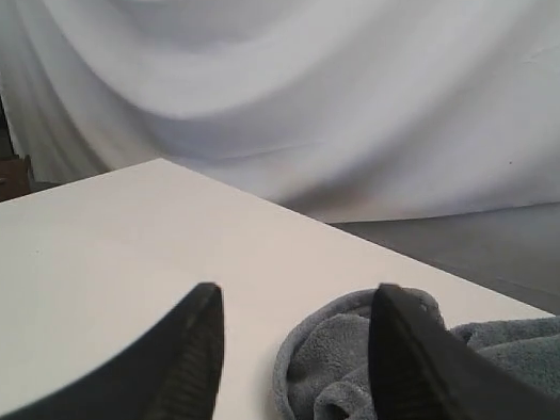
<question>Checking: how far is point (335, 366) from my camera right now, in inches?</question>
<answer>17 inches</answer>
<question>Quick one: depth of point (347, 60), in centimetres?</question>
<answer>97 centimetres</answer>
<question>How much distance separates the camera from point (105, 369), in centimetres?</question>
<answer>8 centimetres</answer>
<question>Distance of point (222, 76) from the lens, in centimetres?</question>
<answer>120 centimetres</answer>
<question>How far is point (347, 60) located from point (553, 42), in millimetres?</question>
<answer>349 millimetres</answer>
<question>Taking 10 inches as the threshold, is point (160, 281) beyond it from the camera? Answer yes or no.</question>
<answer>yes</answer>
